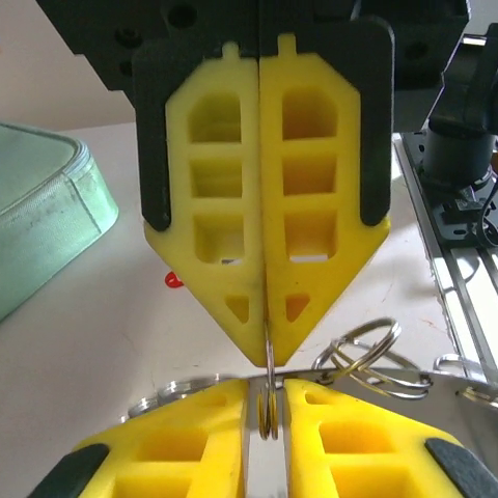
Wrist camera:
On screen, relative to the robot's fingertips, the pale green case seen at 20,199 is higher.
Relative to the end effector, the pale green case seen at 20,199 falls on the left.
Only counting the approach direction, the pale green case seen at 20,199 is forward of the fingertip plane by 11 in.
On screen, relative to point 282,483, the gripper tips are higher.
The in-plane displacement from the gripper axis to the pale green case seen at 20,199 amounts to 9 in left and 2 in down.
